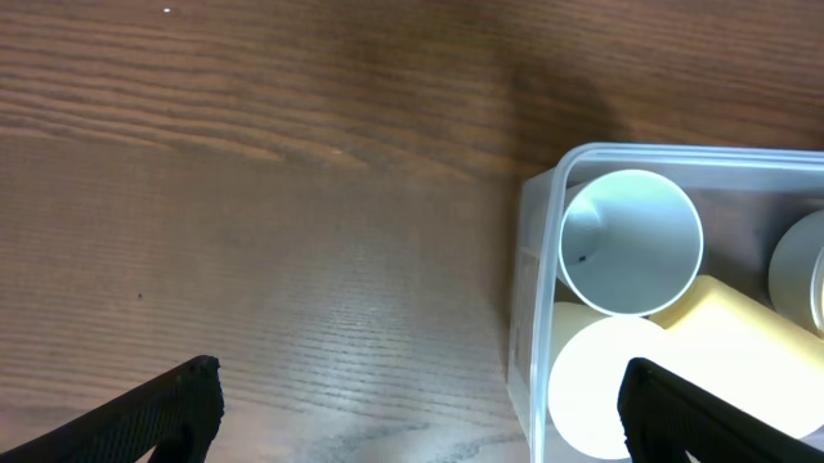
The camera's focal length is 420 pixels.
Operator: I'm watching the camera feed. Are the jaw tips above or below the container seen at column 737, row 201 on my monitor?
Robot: below
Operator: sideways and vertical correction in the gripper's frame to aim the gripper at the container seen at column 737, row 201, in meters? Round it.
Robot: 0.24 m to the right, 0.04 m down
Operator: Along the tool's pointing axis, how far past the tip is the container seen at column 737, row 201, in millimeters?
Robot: 217 mm
